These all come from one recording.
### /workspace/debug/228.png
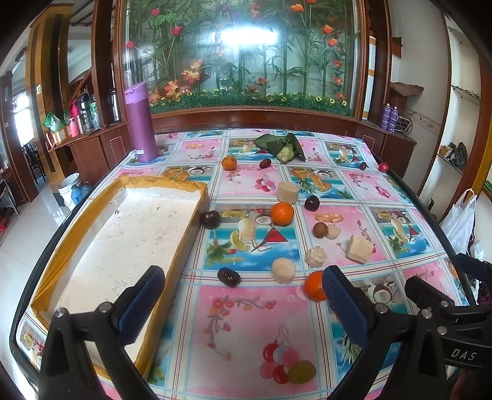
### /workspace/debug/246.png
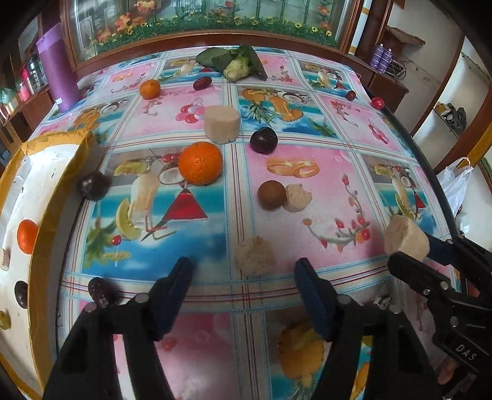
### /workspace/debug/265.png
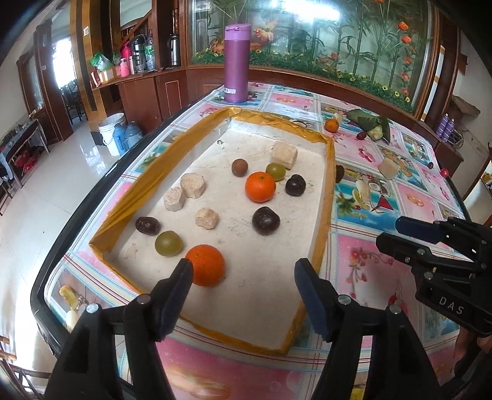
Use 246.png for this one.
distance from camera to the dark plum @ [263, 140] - 16.0 cm
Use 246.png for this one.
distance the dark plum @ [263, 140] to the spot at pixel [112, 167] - 15.1 cm
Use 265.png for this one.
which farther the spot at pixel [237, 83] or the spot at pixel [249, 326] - the spot at pixel [237, 83]
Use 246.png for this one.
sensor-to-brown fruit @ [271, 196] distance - 13.2 cm
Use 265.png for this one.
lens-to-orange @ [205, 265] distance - 14.1 cm
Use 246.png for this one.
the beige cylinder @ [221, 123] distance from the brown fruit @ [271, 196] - 8.0 cm
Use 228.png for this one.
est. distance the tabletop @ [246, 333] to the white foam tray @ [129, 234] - 22.2 cm
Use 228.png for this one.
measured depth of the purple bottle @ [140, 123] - 39.6 cm
